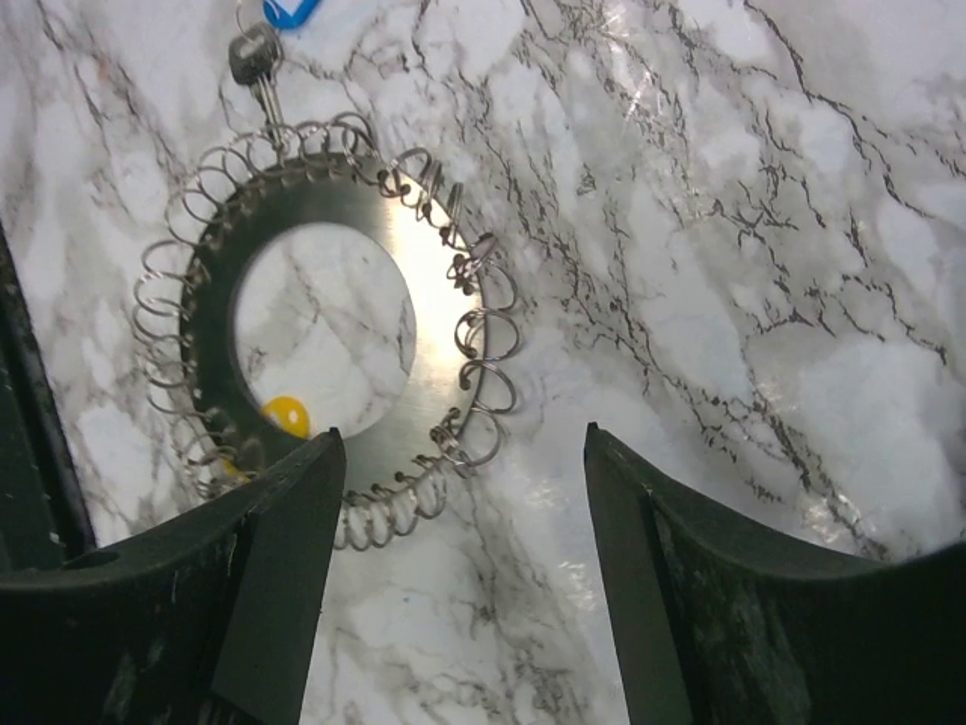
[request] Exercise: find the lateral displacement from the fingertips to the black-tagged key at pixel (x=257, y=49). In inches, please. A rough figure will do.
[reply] Roughly 3 in to the left.
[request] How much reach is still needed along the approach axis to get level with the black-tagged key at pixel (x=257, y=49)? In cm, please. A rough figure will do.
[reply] Roughly 17 cm ahead of the tips.
